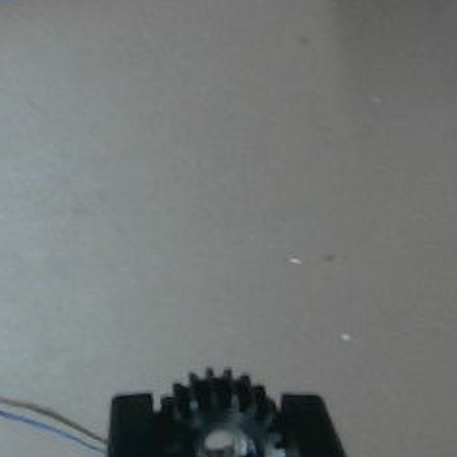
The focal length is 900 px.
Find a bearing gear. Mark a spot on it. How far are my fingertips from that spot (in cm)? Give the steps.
Where the fingertips would meet: at (216, 454), depth ~ 16.0 cm
Bearing gear: at (220, 446), depth ~ 14.8 cm
Forward = object depth - fingertip depth = 14.8 - 16.0 = -1.2 cm
Right of the fingertips ~ 0.0 cm
Down from the fingertips ~ -0.6 cm
Straight-line distance = sqrt(forward**2 + right**2 + down**2) = sqrt((-1.2)**2 + 0.0**2 + (-0.6)**2) = 1.3 cm
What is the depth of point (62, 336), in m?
0.302
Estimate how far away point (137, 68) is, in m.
0.279
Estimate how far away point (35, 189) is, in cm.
29.0
